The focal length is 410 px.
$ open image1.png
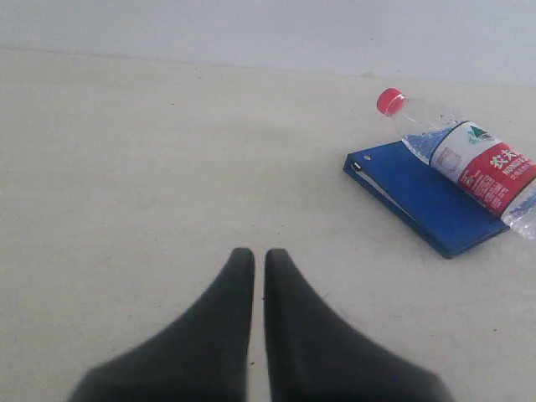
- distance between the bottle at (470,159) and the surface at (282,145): 0.20 m
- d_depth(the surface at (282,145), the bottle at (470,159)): 0.11 m
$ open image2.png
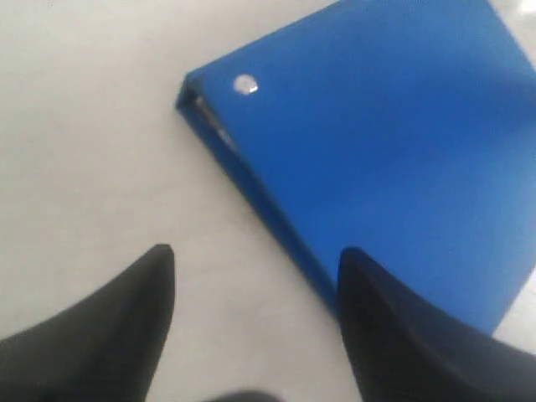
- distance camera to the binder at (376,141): 0.18 m
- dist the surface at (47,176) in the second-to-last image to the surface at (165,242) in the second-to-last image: 0.14 m
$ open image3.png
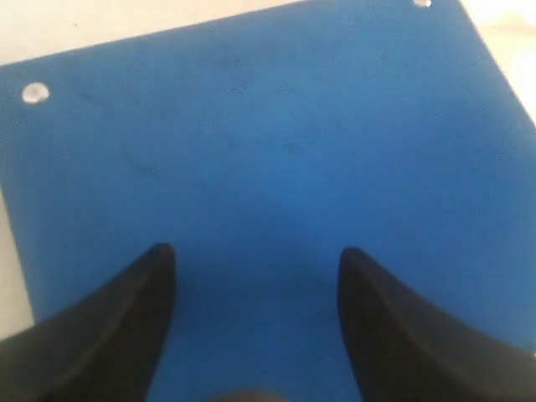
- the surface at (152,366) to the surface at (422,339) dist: 0.06 m
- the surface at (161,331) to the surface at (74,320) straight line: 0.04 m
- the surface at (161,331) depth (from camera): 0.11 m
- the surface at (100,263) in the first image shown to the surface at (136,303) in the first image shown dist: 0.05 m
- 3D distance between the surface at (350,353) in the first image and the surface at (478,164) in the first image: 0.37 m
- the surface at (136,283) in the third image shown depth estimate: 0.09 m
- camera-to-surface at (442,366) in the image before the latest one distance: 0.06 m
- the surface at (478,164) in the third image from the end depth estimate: 0.38 m
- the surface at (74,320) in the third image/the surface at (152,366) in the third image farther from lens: The surface at (152,366) in the third image
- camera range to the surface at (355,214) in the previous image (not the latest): 0.16 m
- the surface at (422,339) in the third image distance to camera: 0.07 m
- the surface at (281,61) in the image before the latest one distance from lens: 0.17 m
